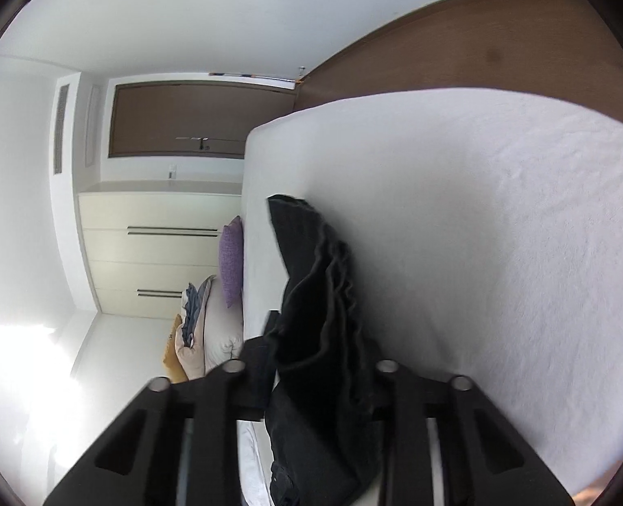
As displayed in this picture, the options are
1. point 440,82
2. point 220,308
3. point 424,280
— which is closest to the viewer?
point 424,280

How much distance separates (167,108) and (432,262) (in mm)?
2940

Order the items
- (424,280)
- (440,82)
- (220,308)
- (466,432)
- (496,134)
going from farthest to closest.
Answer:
(220,308) → (440,82) → (424,280) → (496,134) → (466,432)

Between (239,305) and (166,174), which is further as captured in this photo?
(166,174)

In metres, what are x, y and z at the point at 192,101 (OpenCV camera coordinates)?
(-1.251, -1.603, 2.098)

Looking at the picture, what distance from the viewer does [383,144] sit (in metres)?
0.15

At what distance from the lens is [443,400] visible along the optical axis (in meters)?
0.06

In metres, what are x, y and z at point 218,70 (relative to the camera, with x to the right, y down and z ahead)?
(-0.941, -1.849, 1.949)

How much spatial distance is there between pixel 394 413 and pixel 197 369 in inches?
56.42

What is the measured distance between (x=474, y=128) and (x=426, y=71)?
1.11m

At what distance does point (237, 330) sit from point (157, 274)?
165.6cm

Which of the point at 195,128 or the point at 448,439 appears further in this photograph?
the point at 195,128

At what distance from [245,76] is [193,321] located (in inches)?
94.73

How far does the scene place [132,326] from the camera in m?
2.25

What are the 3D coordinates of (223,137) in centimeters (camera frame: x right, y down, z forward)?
(-93.0, -122.4, 236.3)

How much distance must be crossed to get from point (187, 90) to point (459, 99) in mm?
2891

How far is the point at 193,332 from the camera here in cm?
121.5

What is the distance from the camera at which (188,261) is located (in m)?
2.33

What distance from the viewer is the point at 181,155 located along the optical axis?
2.31 m

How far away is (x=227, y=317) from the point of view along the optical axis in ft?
4.10

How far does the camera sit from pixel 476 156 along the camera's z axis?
8.9cm

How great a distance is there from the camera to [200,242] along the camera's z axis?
2295 millimetres
